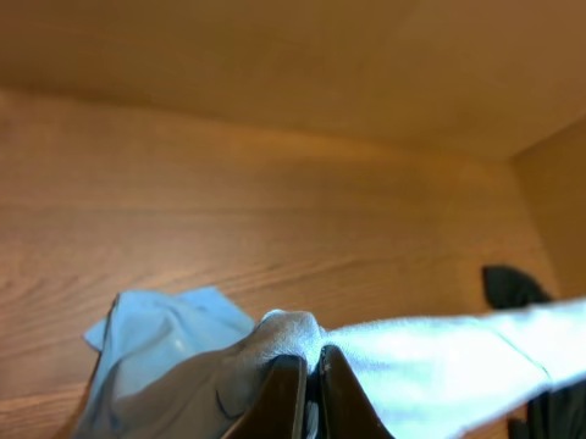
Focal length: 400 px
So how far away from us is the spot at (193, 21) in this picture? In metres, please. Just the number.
0.460
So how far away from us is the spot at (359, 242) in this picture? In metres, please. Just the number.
0.712
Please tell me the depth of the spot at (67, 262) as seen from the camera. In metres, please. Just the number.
0.484
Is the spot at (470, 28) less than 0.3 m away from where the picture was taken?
no
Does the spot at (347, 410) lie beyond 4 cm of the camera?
yes
